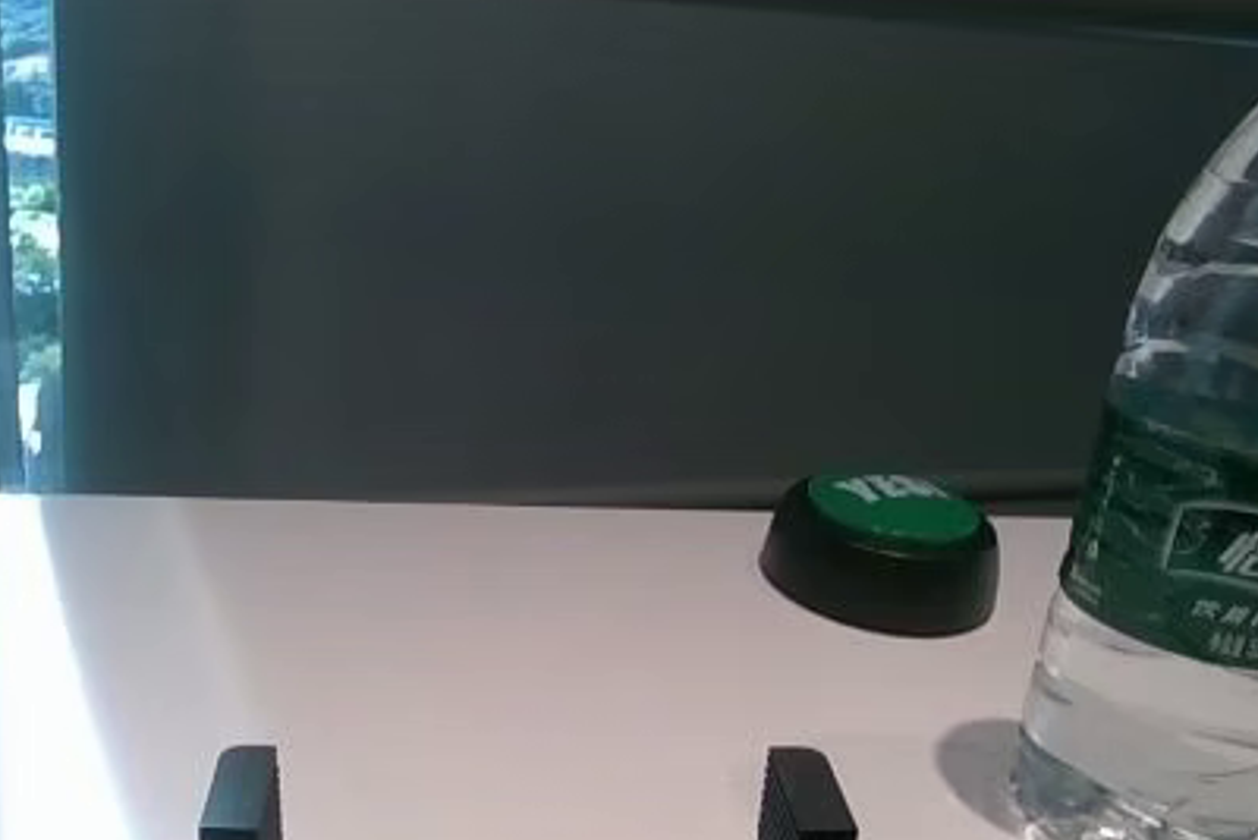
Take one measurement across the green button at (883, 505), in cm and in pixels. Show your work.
True size ≈ 6.1 cm
Opposite edges: (811, 493), (978, 521)
Apparent size = √((978 - 811)² + (521 - 493)²) = 169 px
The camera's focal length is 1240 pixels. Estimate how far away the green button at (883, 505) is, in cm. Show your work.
Distance from the camera = focal length · true size / apparent size = 1240 · 6.1 / 169 = 44.8 cm
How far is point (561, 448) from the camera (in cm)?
106.8
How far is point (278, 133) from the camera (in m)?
0.915
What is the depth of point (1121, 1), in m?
0.777
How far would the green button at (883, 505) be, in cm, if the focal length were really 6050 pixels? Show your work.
Distance from the camera = focal length · true size / apparent size = 6050 · 6.1 / 169 = 218.4 cm
